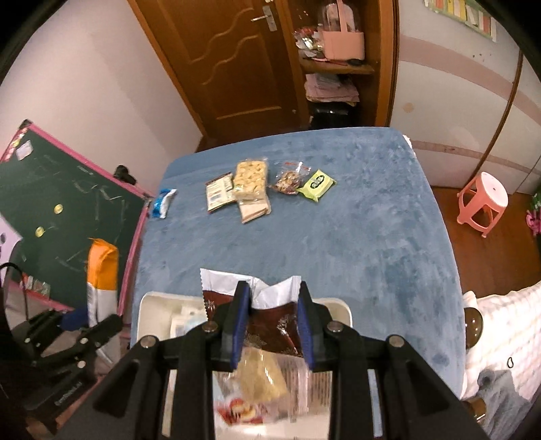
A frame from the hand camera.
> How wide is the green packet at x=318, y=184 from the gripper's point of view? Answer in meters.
0.043 meters
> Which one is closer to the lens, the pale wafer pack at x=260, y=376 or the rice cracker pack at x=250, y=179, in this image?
the pale wafer pack
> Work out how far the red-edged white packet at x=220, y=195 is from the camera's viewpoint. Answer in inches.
16.9 inches
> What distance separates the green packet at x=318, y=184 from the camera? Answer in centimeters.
38.2 centimeters
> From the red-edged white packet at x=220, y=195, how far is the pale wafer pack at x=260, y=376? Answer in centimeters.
35.1 centimeters
